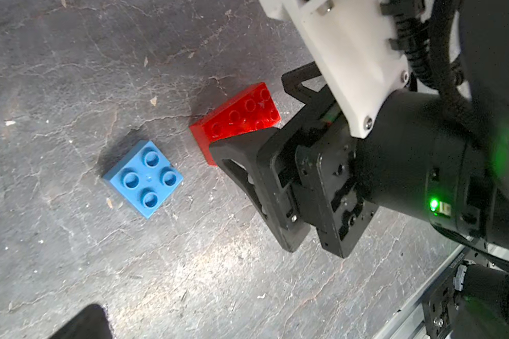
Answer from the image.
Prompt: Please work out how wide the blue brick at pixel (146, 180) is. [cm] Answer in JSON.
Response: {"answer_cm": 3.4}

Prompt: I'd like the distance from the camera to the blue brick at pixel (146, 180). [cm] Answer in JSON.
Response: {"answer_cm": 20.3}

